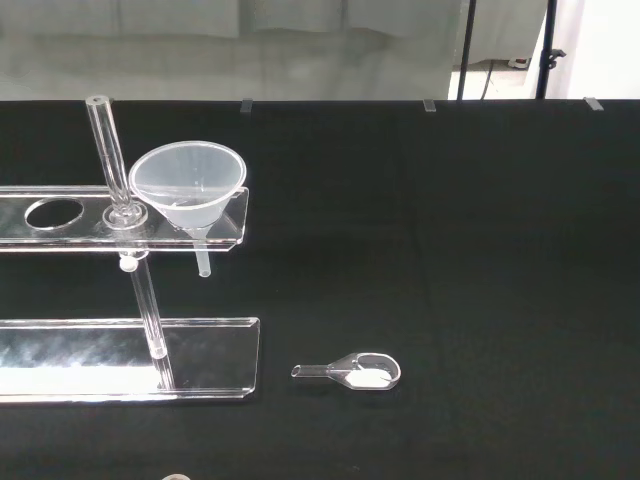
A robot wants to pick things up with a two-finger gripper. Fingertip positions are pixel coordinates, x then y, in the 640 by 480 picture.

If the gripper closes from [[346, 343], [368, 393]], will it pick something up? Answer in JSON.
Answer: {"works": true}

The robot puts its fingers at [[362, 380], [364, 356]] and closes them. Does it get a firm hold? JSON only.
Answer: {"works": true}

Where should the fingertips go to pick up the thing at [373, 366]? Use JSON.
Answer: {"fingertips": [[366, 351], [367, 386]]}

